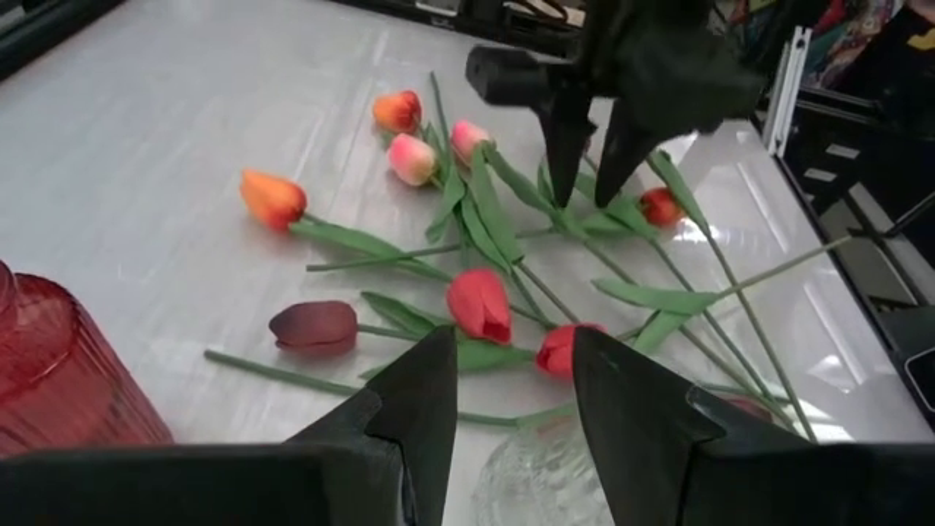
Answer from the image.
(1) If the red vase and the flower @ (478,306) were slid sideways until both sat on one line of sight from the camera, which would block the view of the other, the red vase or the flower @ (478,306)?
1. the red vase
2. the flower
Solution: 1
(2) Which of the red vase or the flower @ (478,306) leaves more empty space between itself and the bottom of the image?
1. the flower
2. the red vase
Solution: 1
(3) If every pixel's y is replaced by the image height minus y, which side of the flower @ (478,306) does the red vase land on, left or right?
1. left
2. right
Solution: 1
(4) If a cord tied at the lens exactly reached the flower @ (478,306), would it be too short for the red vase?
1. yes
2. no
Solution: 2
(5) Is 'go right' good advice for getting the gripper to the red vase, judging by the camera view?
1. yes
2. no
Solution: 2
